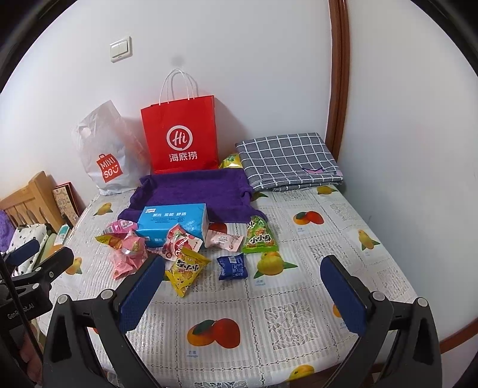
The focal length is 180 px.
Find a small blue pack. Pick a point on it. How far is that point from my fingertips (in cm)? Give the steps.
Where the fingertips would meet: pixel (244, 253), depth ≈ 12.9 cm
Small blue pack: pixel (233, 266), depth ≈ 31.6 cm
Forward = object depth - fingertip depth = 31.6 - 12.9 = 18.7 cm
Right of the fingertips ≈ -1.8 cm
Down from the fingertips ≈ 7.7 cm
Distance = √(forward² + right² + down²) = √(18.7² + (-1.8)² + 7.7²) = 20.3 cm
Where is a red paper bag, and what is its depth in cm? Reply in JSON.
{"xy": [179, 128], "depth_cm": 50.4}
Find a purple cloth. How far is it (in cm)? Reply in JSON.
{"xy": [226, 192], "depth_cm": 53.9}
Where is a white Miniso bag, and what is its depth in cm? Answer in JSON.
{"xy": [115, 159], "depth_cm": 48.6}
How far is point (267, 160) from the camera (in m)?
0.604
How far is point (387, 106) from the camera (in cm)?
36.9
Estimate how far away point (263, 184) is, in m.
0.522
